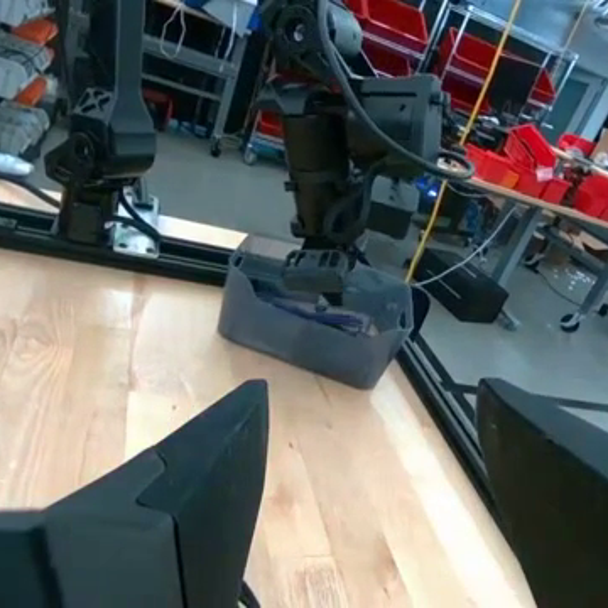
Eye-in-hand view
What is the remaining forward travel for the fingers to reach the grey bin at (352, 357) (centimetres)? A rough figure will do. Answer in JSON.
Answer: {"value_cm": 38}
